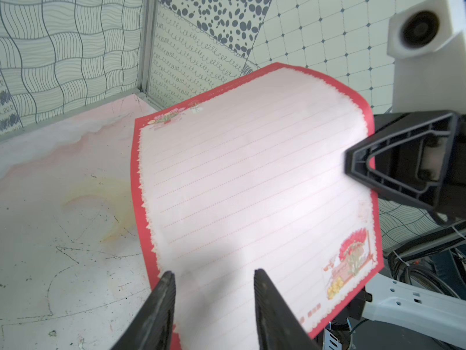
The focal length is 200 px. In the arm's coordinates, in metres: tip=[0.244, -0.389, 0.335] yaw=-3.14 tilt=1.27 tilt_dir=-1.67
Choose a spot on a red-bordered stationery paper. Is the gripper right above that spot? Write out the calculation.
Red-bordered stationery paper: pixel (256, 187)
Where the gripper would land: (201, 295)
Offset right in the picture ≈ 0.021 m
Offset up in the picture ≈ 0.047 m
Picture right, in the arm's axes = (cos(yaw), sin(yaw)) = (cos(-3.14), sin(-3.14)) = (-1.000, -0.002)
Picture up, in the arm's axes = (-sin(yaw), cos(yaw)) = (0.002, -1.000)
Move = offset right * picture right + offset up * picture up = 0.021 * (-1.000, -0.002) + 0.047 * (0.002, -1.000) = (-0.021, -0.047) m
Goal = tip + move = (0.244, -0.389) + (-0.021, -0.047) = (0.223, -0.436) m
Distance to move = sqrt((-0.021)^2 + (-0.047)^2) = 0.051 m
Lined up (within 0.02 m)? 0.051 >= 0.02, so no
